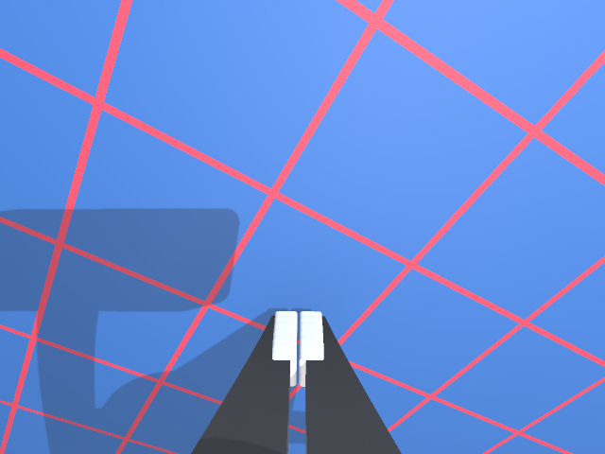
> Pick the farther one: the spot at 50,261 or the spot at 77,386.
The spot at 77,386
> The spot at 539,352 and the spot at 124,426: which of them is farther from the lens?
The spot at 124,426
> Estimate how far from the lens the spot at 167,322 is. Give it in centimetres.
Around 13.2 cm
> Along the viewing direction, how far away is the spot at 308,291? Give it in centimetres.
Around 12.4 cm
